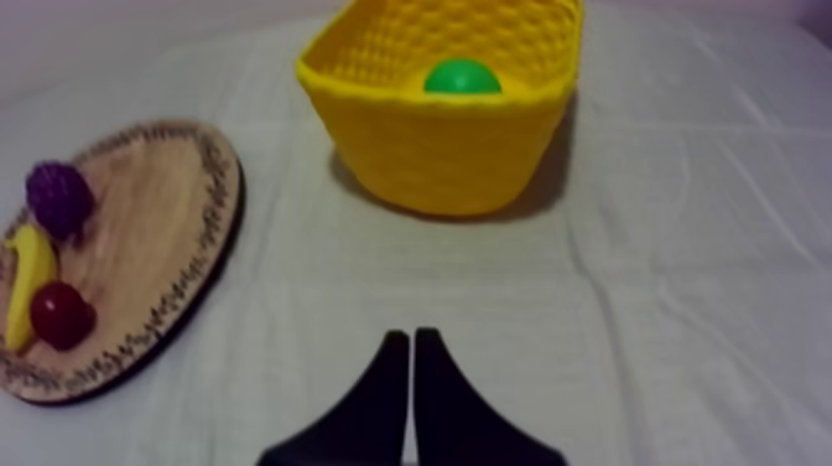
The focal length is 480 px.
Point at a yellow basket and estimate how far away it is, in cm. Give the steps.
Location: (440, 151)
Opposite edges: (315, 107), (565, 107)
Span in pixels = 565 - 315 = 250 px
Physical span ≈ 15.3 cm
Distance from the camera = focal length * physical span / span in pixels = 480 * 15.3 / 250 = 29.4 cm
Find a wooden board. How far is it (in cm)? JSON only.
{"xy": [162, 172], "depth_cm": 38.8}
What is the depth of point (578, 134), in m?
0.392
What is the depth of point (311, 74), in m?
0.275
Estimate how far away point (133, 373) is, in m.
0.268
